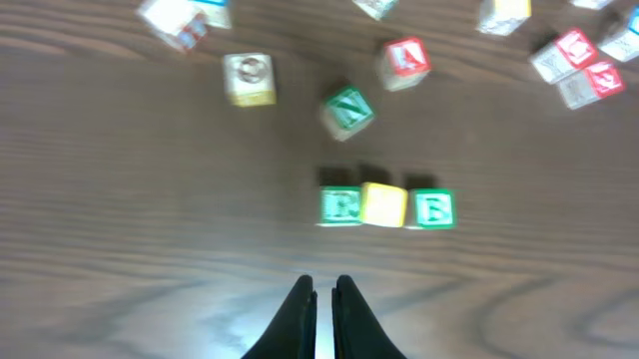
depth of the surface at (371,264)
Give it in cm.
About 26.8 cm.
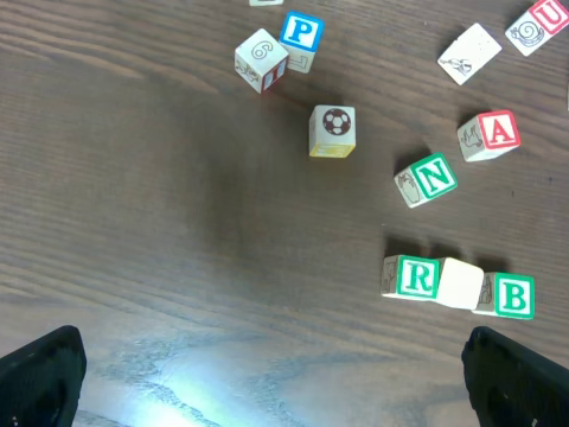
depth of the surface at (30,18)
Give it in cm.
About 30.5 cm.
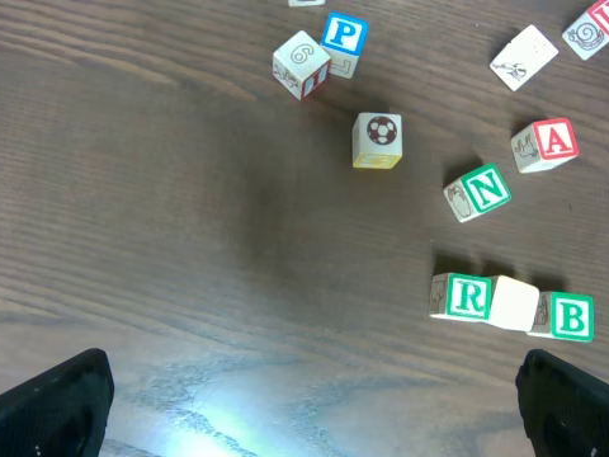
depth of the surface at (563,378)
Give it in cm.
About 7.8 cm.
